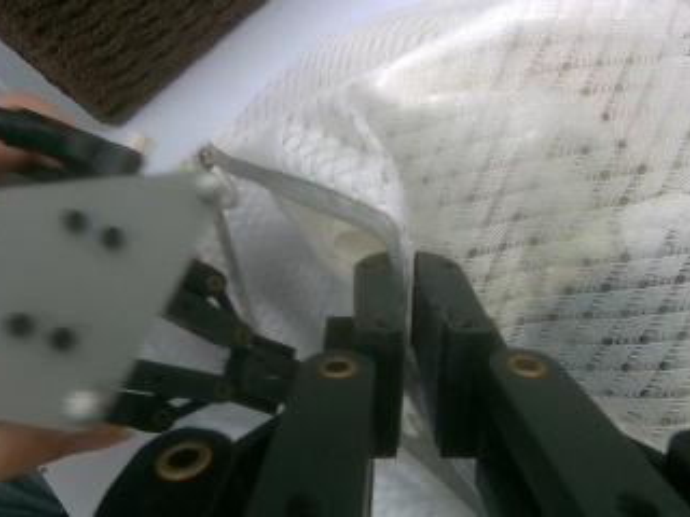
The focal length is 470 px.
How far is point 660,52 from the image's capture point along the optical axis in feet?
0.427

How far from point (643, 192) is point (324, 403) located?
111mm

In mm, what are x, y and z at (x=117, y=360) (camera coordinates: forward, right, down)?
(94, -45, 20)

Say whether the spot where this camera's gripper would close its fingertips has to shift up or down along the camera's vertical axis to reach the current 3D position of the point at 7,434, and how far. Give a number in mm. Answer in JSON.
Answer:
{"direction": "down", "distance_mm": 41}

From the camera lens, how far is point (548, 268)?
132 mm

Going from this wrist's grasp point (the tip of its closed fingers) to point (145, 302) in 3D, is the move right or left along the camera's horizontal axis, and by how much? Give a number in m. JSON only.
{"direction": "left", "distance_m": 0.053}

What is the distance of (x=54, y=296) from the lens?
0.088 m

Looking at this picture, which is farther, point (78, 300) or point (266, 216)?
point (266, 216)

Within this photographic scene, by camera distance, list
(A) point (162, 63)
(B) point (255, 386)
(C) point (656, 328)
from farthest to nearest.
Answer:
(A) point (162, 63), (B) point (255, 386), (C) point (656, 328)

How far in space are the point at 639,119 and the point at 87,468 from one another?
262 mm

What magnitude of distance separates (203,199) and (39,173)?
52 mm

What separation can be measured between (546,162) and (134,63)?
263 millimetres

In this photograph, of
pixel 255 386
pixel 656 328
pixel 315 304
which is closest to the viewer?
pixel 656 328

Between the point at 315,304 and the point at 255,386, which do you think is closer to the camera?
the point at 255,386

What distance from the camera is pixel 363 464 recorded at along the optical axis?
0.168 ft

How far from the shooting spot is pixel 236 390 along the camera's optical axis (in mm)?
172

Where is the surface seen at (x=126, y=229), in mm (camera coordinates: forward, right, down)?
(96, -44, -6)

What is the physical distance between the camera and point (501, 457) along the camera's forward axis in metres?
0.064

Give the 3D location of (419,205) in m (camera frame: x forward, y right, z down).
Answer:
(0.139, 0.022, -0.016)

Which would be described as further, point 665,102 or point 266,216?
point 266,216

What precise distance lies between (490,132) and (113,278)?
0.348 ft

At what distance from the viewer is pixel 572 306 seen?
5.04 inches

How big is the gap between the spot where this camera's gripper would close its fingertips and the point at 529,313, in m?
0.048

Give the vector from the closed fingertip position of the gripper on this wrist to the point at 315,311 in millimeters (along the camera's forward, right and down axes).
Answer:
(119, -26, 19)

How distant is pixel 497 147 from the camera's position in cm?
13.5

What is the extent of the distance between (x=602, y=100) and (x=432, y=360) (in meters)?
0.099

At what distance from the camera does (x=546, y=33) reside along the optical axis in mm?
136
